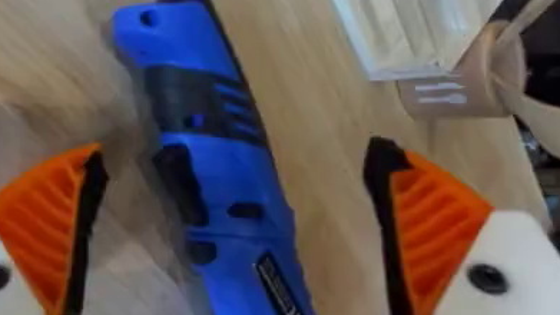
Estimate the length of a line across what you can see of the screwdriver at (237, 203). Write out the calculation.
Real size ≈ 4.2 cm
Edges: (182, 223), (281, 189)
Size in pixels = √((281 − 182)² + (223 − 189)²) = 105 px
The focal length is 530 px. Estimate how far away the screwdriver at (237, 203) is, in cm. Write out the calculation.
Distance from the camera = focal length × real size / size in pixels = 530 × 4.2 / 105 = 21.2 cm
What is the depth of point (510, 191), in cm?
45.6
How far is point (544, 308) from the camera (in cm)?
11.1
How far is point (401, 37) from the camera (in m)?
0.307
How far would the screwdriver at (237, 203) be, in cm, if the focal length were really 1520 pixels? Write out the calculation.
Distance from the camera = focal length × real size / size in pixels = 1520 × 4.2 / 105 = 60.8 cm
